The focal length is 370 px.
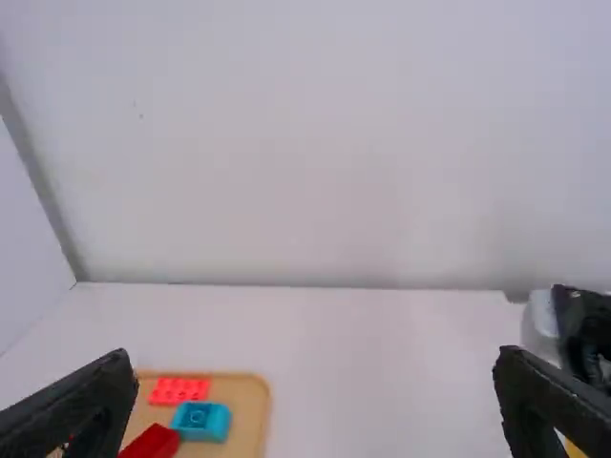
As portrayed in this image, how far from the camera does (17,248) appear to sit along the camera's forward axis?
0.540 meters

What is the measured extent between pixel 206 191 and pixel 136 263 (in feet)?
0.679

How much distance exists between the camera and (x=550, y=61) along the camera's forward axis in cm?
44.6

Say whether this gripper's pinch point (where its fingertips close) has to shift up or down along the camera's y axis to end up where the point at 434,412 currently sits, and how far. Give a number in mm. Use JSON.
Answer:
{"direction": "down", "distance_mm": 162}

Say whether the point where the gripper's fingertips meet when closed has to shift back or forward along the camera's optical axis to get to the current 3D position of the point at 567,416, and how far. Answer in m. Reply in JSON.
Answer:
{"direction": "back", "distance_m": 0.026}

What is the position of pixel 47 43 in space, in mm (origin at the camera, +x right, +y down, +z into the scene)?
(-355, -253, 493)

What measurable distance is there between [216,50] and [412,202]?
0.341 meters

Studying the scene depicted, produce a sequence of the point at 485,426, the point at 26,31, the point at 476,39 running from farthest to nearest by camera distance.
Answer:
the point at 26,31 → the point at 476,39 → the point at 485,426

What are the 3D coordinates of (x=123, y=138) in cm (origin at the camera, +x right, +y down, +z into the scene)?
(-28.1, -13.9, 54.8)

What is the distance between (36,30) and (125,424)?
597mm

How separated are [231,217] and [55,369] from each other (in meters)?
0.312

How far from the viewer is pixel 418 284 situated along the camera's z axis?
2.030 ft

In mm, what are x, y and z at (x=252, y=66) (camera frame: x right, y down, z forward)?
(-80, -216, 482)

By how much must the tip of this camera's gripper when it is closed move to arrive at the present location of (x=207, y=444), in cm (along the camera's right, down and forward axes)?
(-11.0, 18.5, 28.8)

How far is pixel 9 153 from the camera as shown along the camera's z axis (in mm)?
529

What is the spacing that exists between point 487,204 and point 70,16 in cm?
61.7

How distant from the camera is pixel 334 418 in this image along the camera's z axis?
1.324 ft

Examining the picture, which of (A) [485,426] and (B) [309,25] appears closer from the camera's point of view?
(A) [485,426]

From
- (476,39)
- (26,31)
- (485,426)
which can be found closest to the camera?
(485,426)

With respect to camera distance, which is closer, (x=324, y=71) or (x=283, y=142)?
(x=324, y=71)

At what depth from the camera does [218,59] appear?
481 mm

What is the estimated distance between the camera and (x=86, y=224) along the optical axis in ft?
2.058

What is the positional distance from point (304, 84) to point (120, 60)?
0.816 feet

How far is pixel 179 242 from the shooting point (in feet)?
2.057

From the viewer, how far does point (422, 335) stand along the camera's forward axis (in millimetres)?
503

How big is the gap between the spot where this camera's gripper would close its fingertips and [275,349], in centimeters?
42.2

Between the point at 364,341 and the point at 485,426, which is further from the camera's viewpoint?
the point at 364,341
